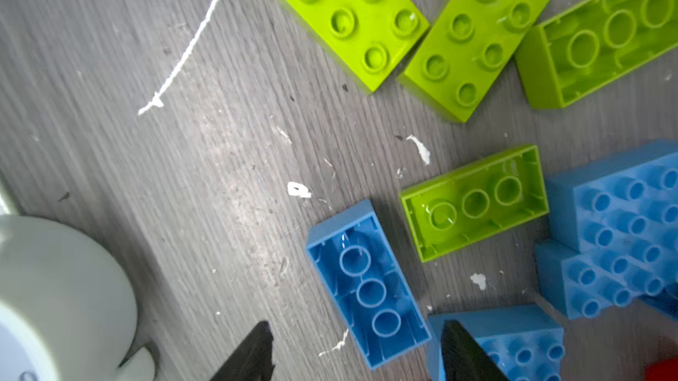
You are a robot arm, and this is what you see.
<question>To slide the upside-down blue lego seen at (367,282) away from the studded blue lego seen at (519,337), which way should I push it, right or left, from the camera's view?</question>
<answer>left</answer>
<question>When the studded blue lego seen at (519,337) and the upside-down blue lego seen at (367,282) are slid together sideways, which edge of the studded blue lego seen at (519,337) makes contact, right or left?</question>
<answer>left</answer>
